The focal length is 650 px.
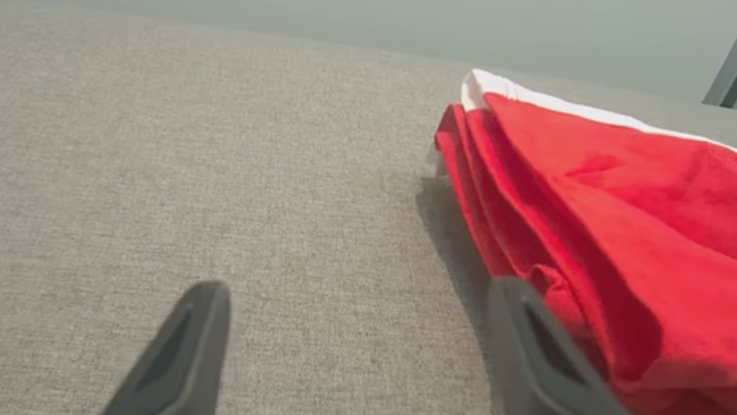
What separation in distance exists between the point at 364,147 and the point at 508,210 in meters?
0.115

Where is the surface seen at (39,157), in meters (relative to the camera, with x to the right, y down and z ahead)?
(-0.137, -0.020, 0.270)

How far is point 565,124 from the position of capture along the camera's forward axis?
257 mm

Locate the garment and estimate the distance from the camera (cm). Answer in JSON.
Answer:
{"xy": [686, 276], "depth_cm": 18.9}

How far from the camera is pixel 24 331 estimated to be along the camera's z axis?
197 mm

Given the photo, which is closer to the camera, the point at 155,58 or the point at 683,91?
the point at 155,58

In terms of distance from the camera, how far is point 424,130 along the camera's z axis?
1.160 ft

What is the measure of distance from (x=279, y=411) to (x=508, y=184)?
10.9 centimetres

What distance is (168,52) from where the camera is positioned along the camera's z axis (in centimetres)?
38.8

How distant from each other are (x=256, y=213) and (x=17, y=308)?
9.5 cm

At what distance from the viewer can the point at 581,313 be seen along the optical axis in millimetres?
188

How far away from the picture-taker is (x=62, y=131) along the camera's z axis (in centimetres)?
29.1

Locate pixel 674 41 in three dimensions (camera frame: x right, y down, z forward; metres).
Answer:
(0.369, -0.200, 0.792)

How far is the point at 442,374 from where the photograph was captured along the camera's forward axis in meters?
0.215

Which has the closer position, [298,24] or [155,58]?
[155,58]

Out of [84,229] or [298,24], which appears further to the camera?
[298,24]

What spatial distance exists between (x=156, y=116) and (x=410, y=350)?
176 mm

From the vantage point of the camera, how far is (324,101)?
0.366 meters
